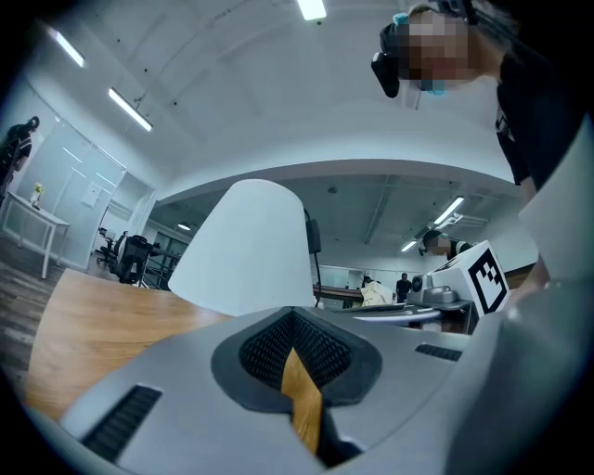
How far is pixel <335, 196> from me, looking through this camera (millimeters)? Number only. 3296
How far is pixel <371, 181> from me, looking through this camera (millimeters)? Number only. 2686
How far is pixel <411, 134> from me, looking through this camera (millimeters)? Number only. 1117
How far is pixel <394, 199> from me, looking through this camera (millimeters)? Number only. 3010
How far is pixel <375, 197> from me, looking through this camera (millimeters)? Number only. 3069
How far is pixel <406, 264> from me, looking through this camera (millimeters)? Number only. 4813
